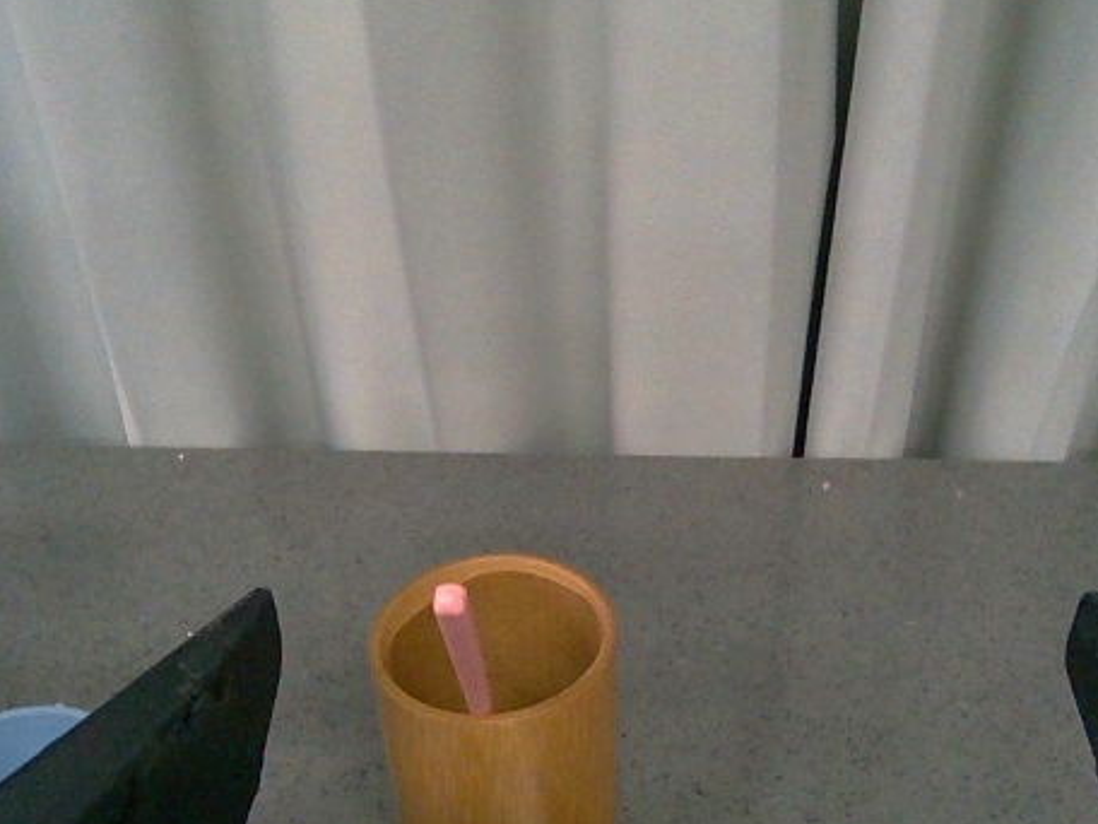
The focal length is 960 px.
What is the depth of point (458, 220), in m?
0.568
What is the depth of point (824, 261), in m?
0.608
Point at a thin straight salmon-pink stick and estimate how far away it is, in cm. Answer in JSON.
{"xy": [449, 601], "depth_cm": 20.9}
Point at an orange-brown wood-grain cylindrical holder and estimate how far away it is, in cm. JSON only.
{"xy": [504, 793], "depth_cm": 29.6}
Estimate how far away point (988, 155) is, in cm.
57.1
